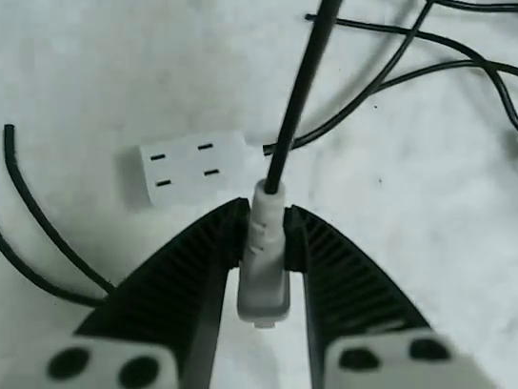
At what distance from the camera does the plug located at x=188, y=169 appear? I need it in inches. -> The depth is 8.4 inches.
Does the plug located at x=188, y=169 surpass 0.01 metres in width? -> yes
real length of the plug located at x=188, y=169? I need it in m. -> Around 0.060 metres long.
